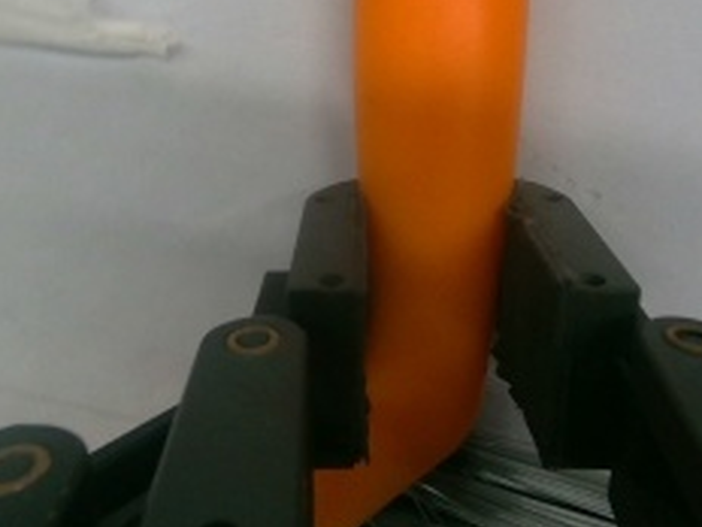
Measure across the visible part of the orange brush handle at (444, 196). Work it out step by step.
Real span: about 1.9 cm
Opposite edges: (361, 190), (506, 201)
Span in the image = sqrt((506 - 361)^2 + (201 - 190)^2) = 145 px
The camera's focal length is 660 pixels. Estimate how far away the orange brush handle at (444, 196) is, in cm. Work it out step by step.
Distance = focal length * real span / span in the image = 660 * 1.9 / 145 = 8.6 cm
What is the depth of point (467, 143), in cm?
8.2
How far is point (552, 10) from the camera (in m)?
0.10
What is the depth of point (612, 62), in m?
0.11
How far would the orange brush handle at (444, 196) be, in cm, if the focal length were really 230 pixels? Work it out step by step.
Distance = focal length * real span / span in the image = 230 * 1.9 / 145 = 3.0 cm
